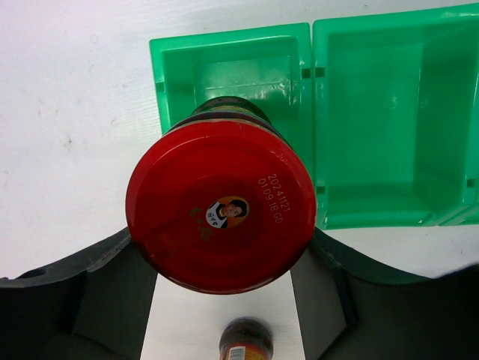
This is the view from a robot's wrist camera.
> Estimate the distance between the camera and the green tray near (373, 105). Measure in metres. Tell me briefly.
Maybe 0.284 m.
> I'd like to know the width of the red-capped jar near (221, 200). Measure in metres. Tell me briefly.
Close to 0.065 m.
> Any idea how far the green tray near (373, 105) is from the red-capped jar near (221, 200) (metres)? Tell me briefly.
That's roughly 0.247 m.
